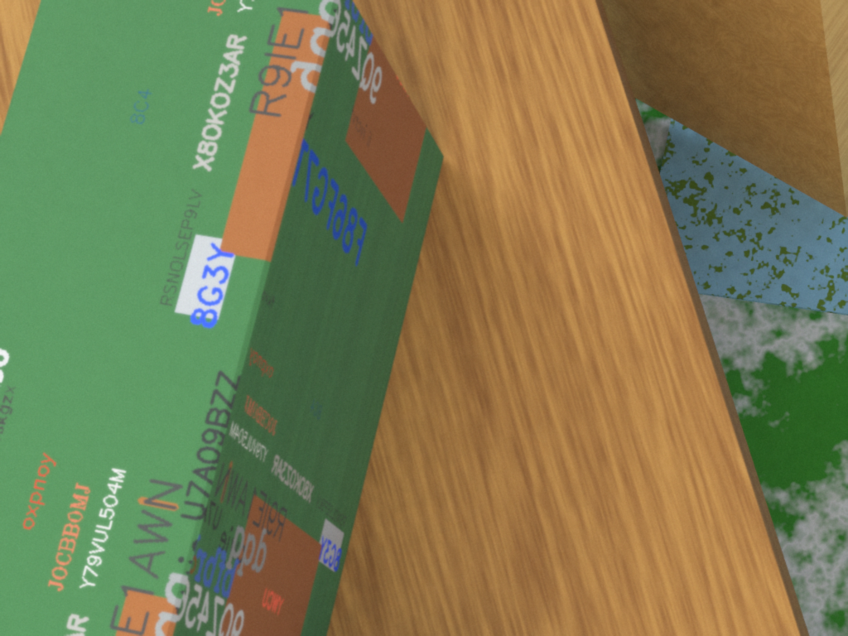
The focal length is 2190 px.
Query: Check whether the distance from the camera to the surface at (684, 73) is below 170 centimetres. Yes or no?
Result: yes
Query: Let me check the distance from the surface at (487, 558) to the surface at (757, 306). (in cm) Digits only.
Result: 36.6
Query: Tell me the distance from the viewpoint to the surface at (757, 306). (in cm) Digits only.
Result: 80.7
Query: Estimate depth: the surface at (707, 627). (in cm) Digits only.
Result: 44.8
Query: What's the depth of the surface at (487, 558) in this frame? (in cm) Digits only.
Result: 46.3
Query: I'm wondering how far the surface at (118, 381) is from the surface at (182, 538). (in cm) Digits only.
Result: 3.2
Query: Say how far the surface at (684, 73) is from the surface at (421, 476). (in cm) Digits only.
Result: 34.0
